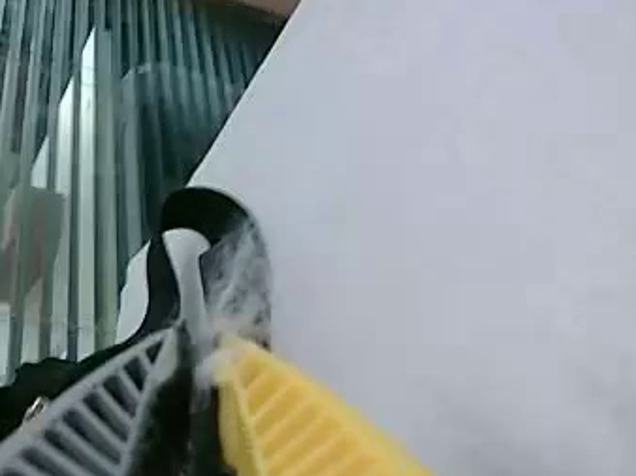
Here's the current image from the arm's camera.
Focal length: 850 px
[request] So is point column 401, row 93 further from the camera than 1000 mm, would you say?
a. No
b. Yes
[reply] a.
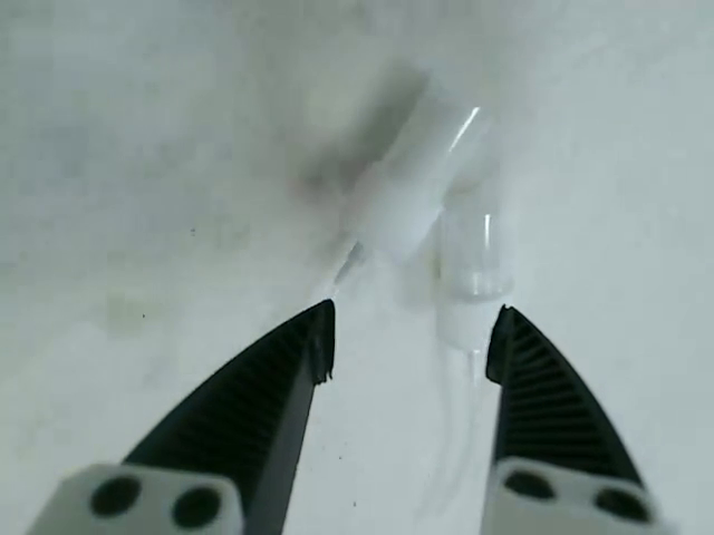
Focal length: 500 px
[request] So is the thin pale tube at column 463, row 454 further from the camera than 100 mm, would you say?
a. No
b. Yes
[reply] b.
